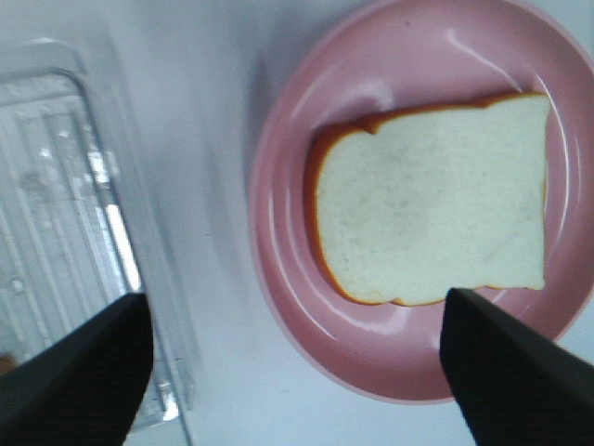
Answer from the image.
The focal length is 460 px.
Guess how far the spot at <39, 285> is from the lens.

8.8 inches

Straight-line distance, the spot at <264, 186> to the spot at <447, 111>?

3.9 inches

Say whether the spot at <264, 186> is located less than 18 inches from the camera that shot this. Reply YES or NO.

YES

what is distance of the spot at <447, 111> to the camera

9.1 inches

